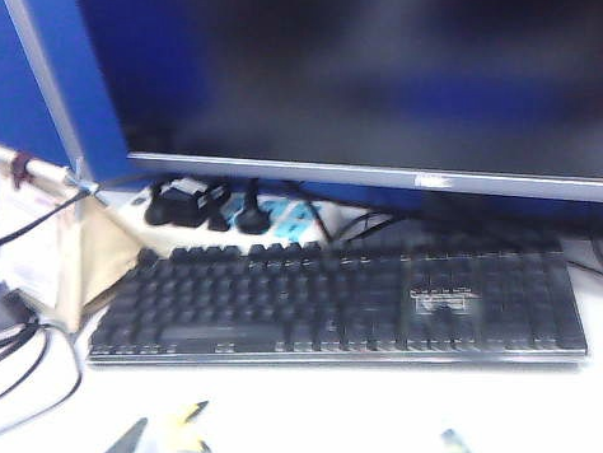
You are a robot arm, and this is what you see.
<question>For point 141,346 and point 110,187, whose distance to the camera is larger?</question>
<answer>Point 110,187.</answer>
<question>how far is it point 309,126 to point 110,187
No need to be exact.</question>
<answer>360 mm.</answer>
<question>how far apart point 205,158 and point 484,6
No need to be exact.</question>
<answer>284 mm.</answer>
<question>How far away does point 145,323 sit from the point where this was shot? No need to be exact.</question>
<answer>544 mm.</answer>
<question>Along the viewing direction, how far away is point 309,126? No need to be exact.</question>
<answer>471 mm.</answer>
